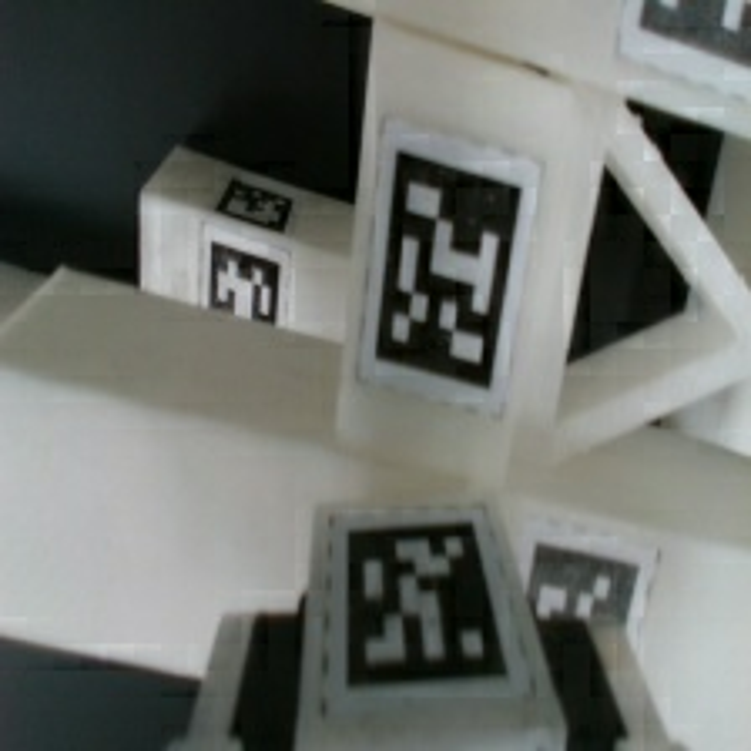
Would the camera flash's light be stronger by the time it reached the black-and-white square tag @ 450,216 than at the block @ 219,236?
yes

With 12 o'clock as straight ahead, which is closer to the direction of the block @ 219,236 for a viewer at the camera looking where it looks: 9 o'clock or 3 o'clock?
9 o'clock

